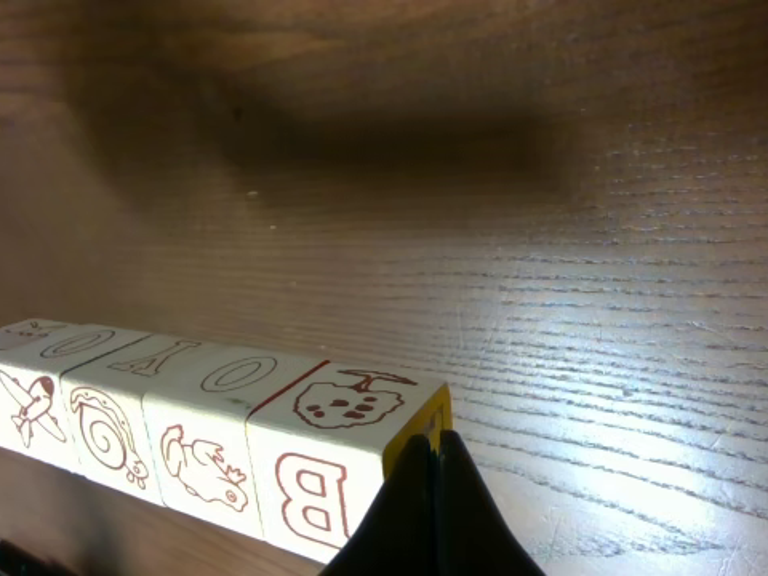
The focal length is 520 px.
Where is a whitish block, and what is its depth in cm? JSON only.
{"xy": [330, 432], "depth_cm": 9.6}
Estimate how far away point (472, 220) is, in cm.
18.1
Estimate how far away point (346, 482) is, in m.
0.09
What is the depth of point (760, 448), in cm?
15.7
